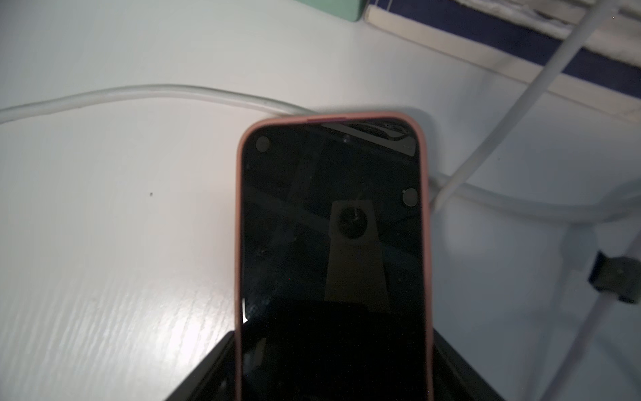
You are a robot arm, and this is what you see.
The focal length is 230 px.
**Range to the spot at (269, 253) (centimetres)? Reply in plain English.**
The distance between the lens and the spot at (269, 253) is 8.2 cm.

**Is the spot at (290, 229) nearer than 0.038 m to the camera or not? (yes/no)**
No.

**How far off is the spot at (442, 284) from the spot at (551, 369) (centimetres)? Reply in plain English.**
The estimated distance from the spot at (442, 284) to the spot at (551, 369) is 5.4 cm.

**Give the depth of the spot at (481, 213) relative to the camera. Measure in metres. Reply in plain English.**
From the lens, the spot at (481, 213) is about 0.099 m away.

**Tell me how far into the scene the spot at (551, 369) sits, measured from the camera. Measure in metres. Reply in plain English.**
Looking through the camera, the spot at (551, 369) is about 0.092 m away.

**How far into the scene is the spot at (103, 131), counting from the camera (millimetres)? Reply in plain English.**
The range from the camera to the spot at (103, 131) is 110 mm.

